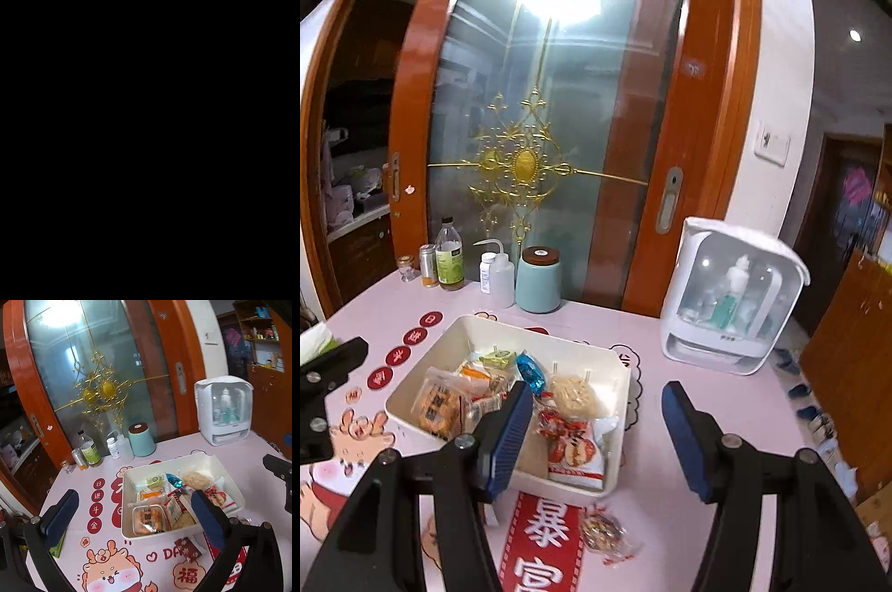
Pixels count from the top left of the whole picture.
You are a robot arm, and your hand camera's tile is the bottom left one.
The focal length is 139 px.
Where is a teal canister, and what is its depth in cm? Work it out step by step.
Location: (141, 440)
Edge pixels: (135, 423), (146, 456)
Apparent size = √((146 - 135)² + (456 - 423)²) = 35 px
Physical size ≈ 15.9 cm
Depth = focal length × physical size / apparent size = 139 × 15.9 / 35 = 63.1 cm
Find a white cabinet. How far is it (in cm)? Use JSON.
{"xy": [224, 410], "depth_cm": 47.8}
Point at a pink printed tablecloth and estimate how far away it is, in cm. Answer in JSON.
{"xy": [112, 558], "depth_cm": 29.6}
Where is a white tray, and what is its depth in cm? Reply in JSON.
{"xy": [181, 532], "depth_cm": 26.3}
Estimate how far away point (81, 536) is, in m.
0.373
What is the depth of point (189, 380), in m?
0.561
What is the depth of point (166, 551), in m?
0.284
